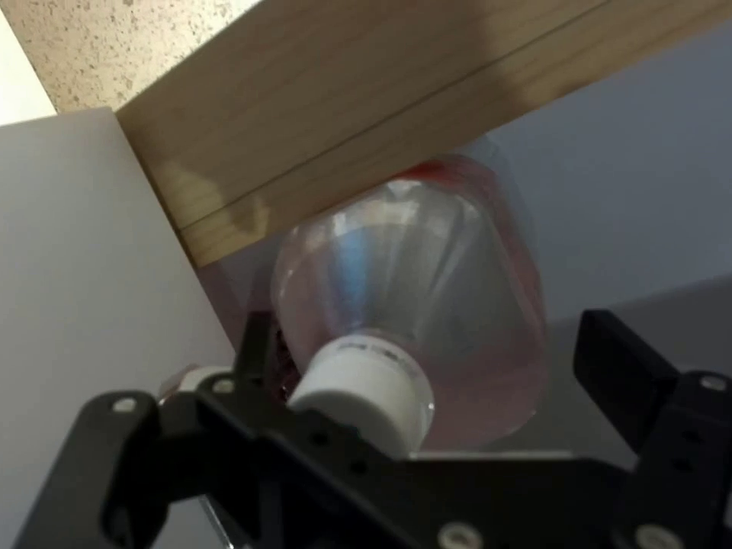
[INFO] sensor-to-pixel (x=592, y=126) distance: 15.5 in
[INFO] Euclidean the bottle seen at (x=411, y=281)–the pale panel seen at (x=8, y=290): 4.5 in
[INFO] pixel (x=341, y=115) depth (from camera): 6.6 in
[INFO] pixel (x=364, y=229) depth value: 6.8 in
